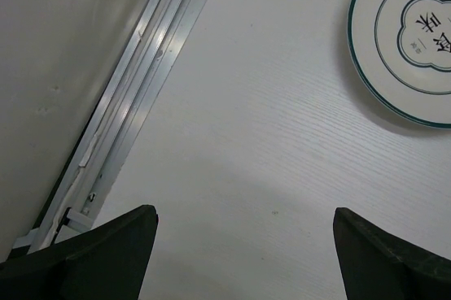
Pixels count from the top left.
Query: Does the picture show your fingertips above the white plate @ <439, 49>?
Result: No.
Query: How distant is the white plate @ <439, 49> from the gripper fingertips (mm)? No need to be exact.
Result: 263 mm.
